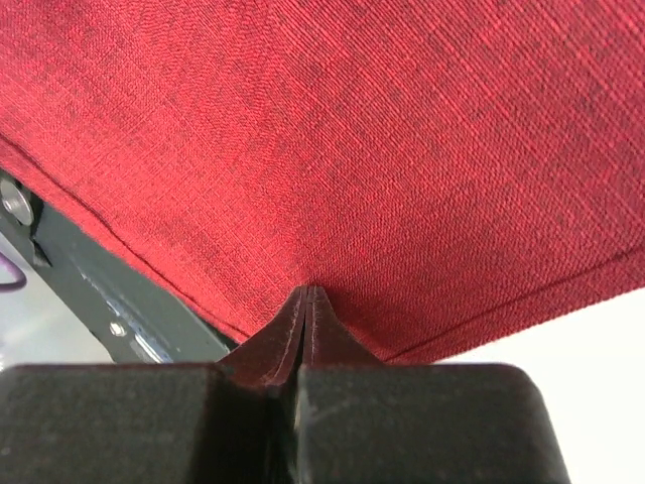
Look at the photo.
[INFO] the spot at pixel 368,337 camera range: 151 mm
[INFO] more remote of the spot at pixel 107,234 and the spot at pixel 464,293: The spot at pixel 107,234
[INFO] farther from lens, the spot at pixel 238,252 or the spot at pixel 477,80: The spot at pixel 238,252
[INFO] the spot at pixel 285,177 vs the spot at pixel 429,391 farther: The spot at pixel 285,177
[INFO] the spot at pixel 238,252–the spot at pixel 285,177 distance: 43 mm
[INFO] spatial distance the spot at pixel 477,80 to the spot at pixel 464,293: 62 mm
